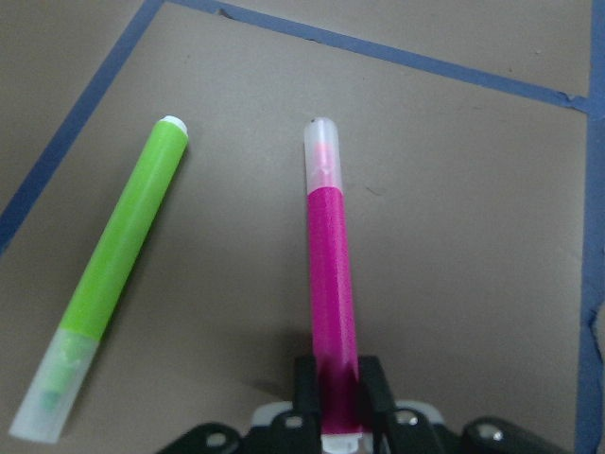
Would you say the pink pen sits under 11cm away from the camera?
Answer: no
